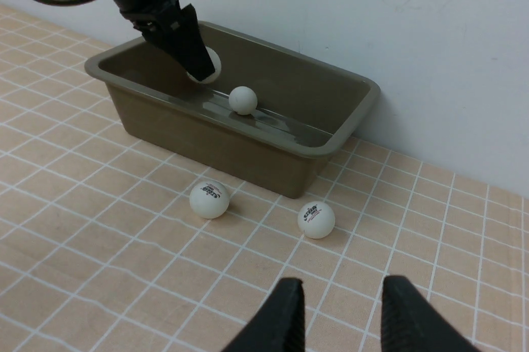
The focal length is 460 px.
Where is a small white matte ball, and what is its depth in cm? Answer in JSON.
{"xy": [316, 217], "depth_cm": 47.2}
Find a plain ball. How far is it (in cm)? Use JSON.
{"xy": [208, 197], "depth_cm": 46.5}
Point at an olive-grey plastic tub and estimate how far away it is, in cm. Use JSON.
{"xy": [273, 146], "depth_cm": 46.9}
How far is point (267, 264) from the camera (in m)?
0.46
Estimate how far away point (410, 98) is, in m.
0.63
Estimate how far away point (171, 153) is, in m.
0.57
